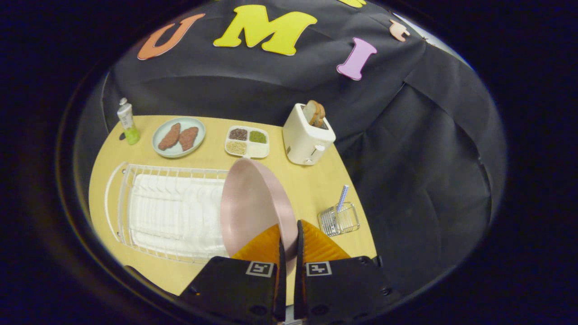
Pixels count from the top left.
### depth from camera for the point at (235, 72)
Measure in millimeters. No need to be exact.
442

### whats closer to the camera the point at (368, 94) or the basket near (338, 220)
basket near (338, 220)

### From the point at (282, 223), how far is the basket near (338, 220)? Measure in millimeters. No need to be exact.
312

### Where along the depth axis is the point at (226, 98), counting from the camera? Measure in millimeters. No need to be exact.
539

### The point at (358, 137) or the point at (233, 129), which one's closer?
point at (233, 129)

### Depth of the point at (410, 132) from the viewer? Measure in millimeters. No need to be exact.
647

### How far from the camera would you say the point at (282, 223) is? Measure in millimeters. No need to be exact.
109

